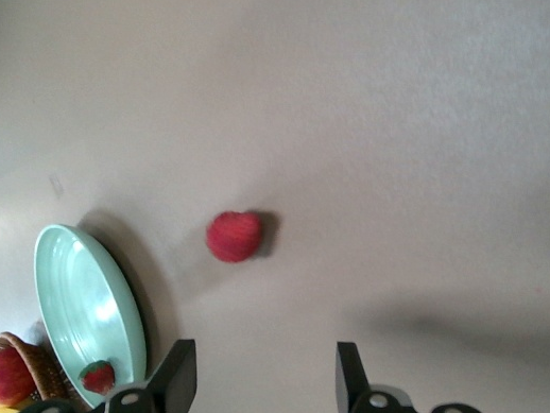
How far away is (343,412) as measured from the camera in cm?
12.9

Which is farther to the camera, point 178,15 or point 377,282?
point 178,15

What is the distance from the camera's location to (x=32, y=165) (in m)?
0.47

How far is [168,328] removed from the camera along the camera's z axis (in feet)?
1.13

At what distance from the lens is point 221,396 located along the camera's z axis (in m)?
0.31

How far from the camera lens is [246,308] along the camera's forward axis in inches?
10.64

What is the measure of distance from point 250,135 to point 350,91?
7.1 cm

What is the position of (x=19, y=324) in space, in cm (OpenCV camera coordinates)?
(-38.7, 17.9, 63.5)

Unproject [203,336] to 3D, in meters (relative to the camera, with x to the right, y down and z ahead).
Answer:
(-0.054, 0.098, 0.312)

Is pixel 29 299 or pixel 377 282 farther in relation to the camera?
pixel 29 299

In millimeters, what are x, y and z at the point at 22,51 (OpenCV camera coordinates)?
(-255, -157, 427)

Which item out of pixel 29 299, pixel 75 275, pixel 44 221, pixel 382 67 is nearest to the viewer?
pixel 382 67

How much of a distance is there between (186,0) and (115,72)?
99 millimetres

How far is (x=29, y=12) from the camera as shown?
400 millimetres

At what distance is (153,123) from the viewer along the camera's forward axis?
300 millimetres

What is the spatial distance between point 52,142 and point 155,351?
0.23 m

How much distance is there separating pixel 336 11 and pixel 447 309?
14.4 cm

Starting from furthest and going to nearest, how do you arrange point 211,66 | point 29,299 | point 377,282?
point 29,299 > point 211,66 > point 377,282

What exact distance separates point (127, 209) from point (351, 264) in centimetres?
21.6

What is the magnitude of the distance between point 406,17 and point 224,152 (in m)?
0.13

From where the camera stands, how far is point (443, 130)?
0.17 m

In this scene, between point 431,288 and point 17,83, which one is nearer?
point 431,288

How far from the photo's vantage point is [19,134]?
1.568 ft
